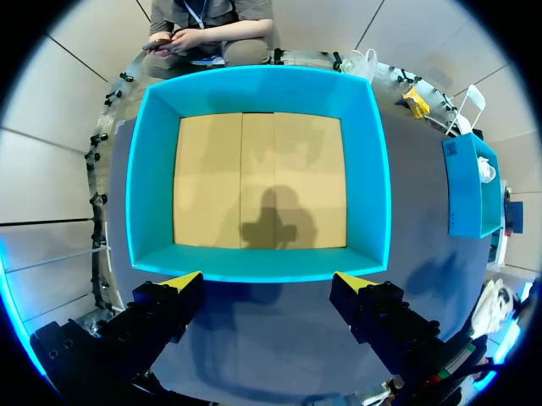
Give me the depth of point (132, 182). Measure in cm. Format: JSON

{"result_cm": 21}

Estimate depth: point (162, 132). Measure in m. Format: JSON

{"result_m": 0.28}

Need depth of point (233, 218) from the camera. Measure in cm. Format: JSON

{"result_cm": 34}

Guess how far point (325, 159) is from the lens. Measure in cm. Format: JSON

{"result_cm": 34}

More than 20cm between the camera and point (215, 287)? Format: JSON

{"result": true}

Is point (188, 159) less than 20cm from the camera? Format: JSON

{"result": false}

